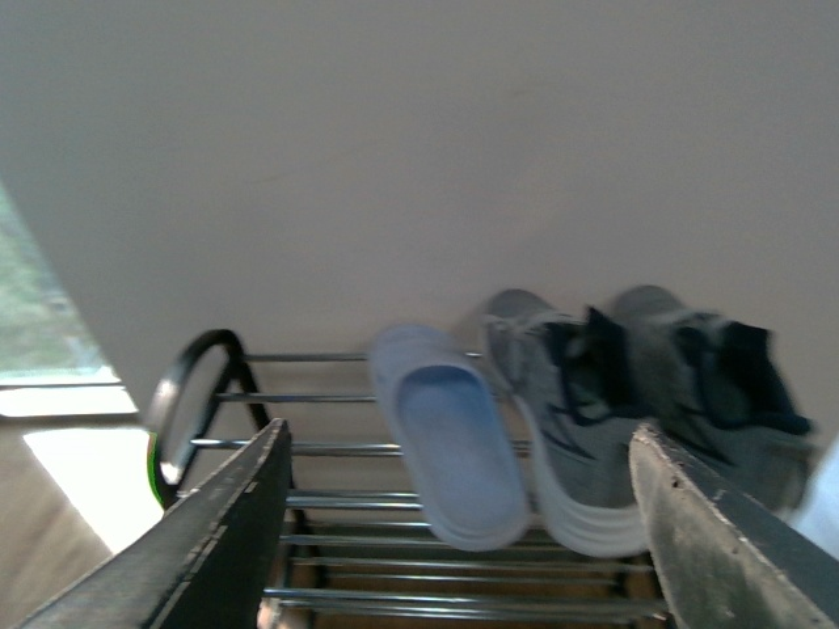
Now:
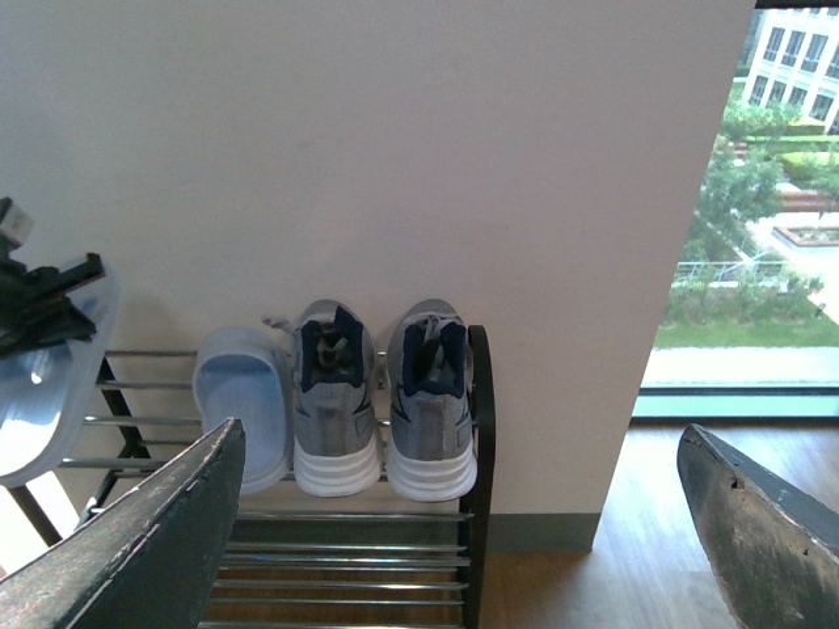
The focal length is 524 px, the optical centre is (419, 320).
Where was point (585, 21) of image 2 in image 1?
out of view
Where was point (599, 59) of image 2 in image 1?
out of view
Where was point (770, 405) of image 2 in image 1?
out of view
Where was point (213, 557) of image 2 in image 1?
on the gripper
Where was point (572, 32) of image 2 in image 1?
out of view
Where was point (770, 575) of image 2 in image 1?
on the gripper
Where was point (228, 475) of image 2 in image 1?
on the gripper
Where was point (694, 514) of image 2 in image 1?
on the gripper
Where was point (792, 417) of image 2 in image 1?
out of view
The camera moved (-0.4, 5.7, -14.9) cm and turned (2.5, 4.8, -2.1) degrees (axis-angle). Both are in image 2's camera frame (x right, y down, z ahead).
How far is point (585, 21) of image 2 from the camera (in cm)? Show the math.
Match in image 1: out of view, so can't triangulate
Estimated depth ~ 50.6 cm
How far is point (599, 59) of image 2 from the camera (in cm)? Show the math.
Match in image 1: out of view, so can't triangulate
Estimated depth ~ 52.3 cm
